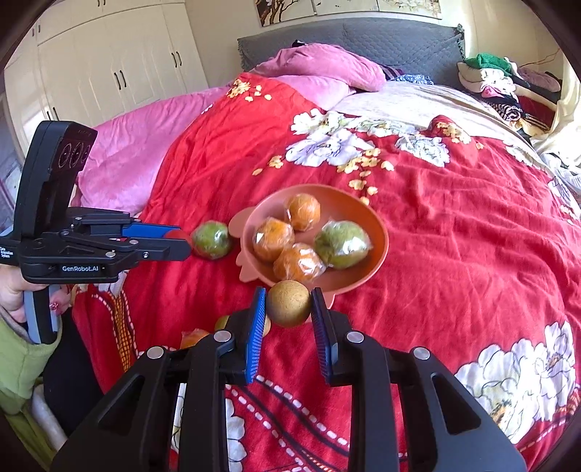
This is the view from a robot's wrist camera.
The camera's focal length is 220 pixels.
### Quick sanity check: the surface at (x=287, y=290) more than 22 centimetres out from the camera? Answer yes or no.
No.

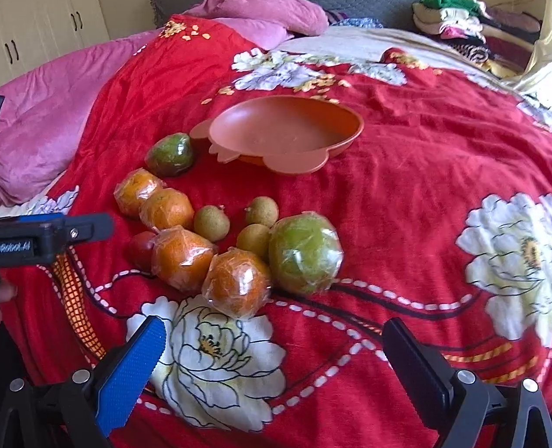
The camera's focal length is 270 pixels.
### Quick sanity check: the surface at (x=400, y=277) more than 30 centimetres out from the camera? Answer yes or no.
No.

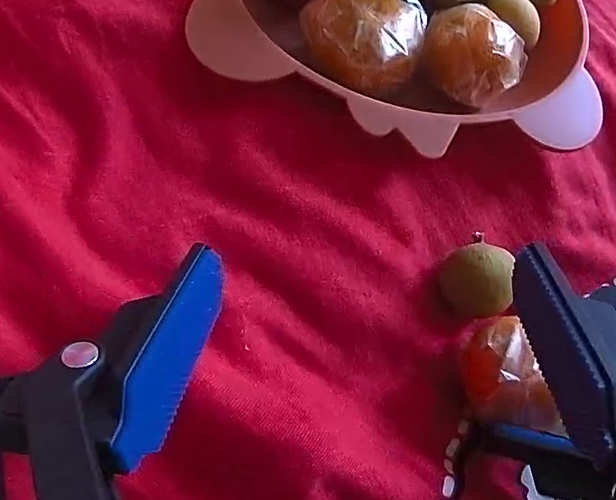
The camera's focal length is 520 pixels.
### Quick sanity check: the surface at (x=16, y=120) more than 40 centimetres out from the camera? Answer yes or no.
No.

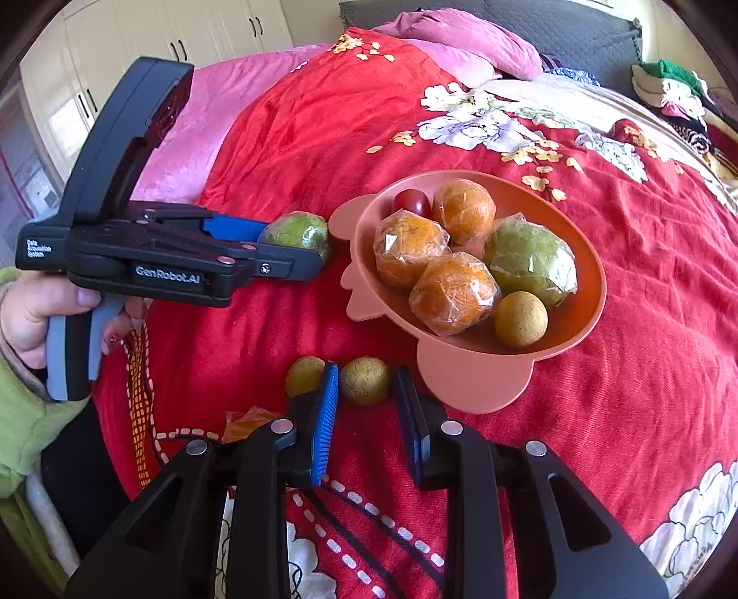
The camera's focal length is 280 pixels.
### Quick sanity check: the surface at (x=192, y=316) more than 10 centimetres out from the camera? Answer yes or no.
Yes.

